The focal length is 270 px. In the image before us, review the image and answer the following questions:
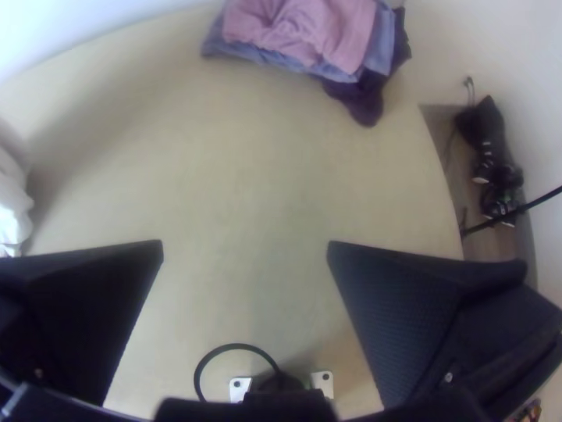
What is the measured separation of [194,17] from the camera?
0.41m

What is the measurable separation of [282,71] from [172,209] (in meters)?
0.26

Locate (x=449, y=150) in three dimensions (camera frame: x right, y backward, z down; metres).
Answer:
(0.983, -1.292, -0.308)

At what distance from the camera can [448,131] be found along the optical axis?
1315mm

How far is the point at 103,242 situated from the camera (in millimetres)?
301

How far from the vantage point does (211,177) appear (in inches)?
12.85

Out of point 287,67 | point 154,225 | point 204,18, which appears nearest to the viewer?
point 154,225

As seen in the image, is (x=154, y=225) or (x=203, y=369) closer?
(x=203, y=369)

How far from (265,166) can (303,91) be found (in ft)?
0.43

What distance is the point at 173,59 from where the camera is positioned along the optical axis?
38.2cm

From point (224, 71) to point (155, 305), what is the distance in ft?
1.15

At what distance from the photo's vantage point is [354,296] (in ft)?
0.30

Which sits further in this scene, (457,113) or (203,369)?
(457,113)

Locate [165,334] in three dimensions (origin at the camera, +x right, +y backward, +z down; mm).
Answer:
(-132, -276, 152)

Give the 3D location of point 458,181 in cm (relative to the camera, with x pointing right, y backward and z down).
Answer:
(99.9, -125.5, -12.7)

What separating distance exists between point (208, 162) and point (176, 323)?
0.21 m

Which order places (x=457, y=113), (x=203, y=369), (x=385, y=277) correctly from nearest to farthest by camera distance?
1. (x=385, y=277)
2. (x=203, y=369)
3. (x=457, y=113)

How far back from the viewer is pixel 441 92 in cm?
110.8

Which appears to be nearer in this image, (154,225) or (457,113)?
(154,225)

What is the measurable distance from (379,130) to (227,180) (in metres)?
0.22

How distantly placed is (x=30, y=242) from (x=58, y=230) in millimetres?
78

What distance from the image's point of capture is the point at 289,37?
29.3 centimetres

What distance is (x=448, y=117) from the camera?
4.299ft
